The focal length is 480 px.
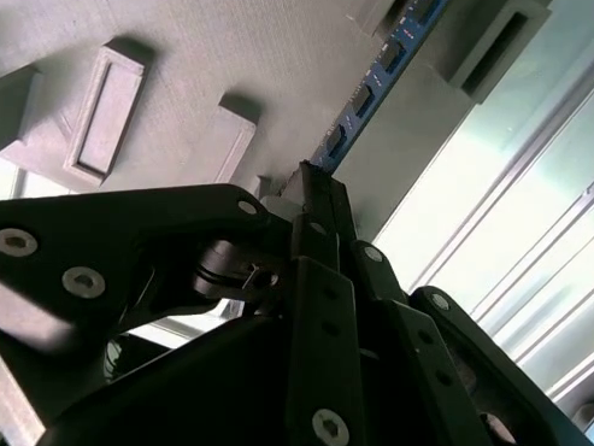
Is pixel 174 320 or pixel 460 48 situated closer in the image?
pixel 460 48

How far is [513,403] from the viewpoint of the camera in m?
0.10

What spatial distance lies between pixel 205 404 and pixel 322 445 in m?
0.02

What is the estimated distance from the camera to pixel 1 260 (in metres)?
0.07

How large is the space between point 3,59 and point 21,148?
3.8 cm

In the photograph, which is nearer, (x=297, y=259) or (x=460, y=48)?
(x=297, y=259)

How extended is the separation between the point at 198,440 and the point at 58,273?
1.29 inches

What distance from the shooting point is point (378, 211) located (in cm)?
22.3

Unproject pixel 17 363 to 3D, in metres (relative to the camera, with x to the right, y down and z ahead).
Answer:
(-0.040, 0.020, 0.066)

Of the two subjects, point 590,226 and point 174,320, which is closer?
point 590,226

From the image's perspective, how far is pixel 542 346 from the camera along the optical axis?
0.27m

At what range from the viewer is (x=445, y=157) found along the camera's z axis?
0.698ft

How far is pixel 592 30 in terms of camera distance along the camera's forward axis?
185 mm

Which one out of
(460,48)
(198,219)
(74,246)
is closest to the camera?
(74,246)

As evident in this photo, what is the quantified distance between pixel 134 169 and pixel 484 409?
0.552 ft

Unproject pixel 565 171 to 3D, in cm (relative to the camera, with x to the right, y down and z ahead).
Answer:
(12.0, -2.3, 21.6)

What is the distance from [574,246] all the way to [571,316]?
46mm

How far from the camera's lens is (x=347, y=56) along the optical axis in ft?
0.61

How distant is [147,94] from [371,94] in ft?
0.31

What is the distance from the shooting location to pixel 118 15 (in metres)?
0.18

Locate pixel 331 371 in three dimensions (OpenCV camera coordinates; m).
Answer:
(0.005, 0.023, 0.073)

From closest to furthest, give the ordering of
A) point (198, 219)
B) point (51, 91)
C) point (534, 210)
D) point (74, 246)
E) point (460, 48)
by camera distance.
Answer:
point (74, 246)
point (198, 219)
point (460, 48)
point (51, 91)
point (534, 210)

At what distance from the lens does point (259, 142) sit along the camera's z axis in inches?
8.03
